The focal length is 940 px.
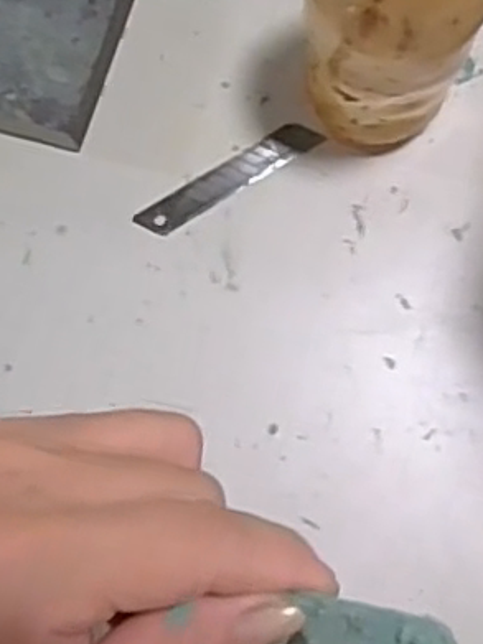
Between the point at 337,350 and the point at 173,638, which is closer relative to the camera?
the point at 173,638

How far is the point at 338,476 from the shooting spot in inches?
17.90

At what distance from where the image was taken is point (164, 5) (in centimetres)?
49.3

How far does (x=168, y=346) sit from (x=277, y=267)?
0.217ft

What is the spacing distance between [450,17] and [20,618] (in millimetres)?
248

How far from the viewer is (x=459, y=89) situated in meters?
0.48

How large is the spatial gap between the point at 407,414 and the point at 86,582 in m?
0.28

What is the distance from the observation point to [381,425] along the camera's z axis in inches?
17.94

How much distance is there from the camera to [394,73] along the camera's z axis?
0.36m

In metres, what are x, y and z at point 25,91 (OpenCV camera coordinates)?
(-0.107, -0.115, 0.464)

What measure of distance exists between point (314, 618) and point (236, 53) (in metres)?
0.34

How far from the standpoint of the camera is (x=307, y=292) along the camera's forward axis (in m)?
0.47

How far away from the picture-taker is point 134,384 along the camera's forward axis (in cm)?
46.1

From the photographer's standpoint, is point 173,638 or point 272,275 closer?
point 173,638

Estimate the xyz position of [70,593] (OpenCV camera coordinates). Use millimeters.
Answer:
(-33, 52, 191)

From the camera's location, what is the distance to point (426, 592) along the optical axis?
0.44 m

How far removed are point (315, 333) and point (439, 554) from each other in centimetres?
11.7

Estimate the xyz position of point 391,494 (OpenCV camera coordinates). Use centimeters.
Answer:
(7.1, 8.1, 45.2)

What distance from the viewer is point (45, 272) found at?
0.47 metres

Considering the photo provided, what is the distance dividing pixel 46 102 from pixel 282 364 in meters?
0.17
